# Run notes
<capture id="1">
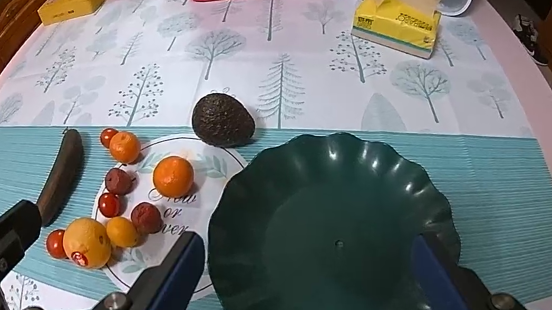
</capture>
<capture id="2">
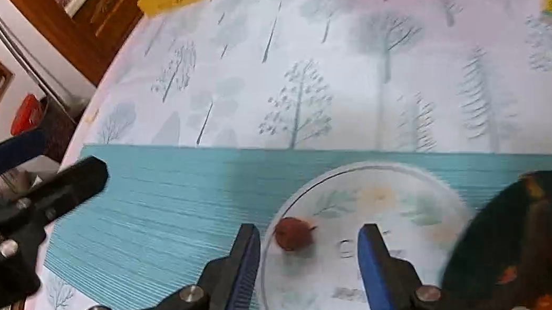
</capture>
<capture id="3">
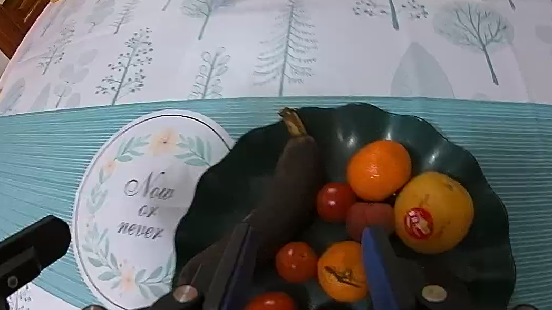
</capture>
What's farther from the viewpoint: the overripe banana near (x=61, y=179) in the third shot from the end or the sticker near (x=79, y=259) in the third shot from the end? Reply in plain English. The overripe banana is further.
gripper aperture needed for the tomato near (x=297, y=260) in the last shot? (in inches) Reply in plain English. I'd say 1.1 in.
